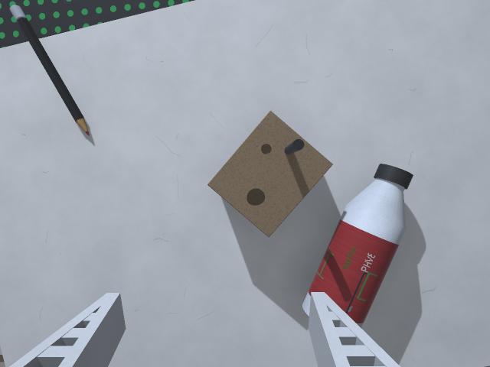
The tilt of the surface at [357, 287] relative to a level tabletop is 1 degree.
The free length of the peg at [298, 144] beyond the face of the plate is 0.059 m.
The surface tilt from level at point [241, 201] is 0 degrees.
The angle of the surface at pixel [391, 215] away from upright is 64 degrees.
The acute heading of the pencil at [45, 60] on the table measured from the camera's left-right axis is 60 degrees.
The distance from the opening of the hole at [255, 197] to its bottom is 0.009 m.
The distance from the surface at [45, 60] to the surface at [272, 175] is 0.256 m.
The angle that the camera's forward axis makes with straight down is 3 degrees.
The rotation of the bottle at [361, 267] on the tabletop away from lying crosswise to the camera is 67 degrees.
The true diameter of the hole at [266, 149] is 0.009 m.
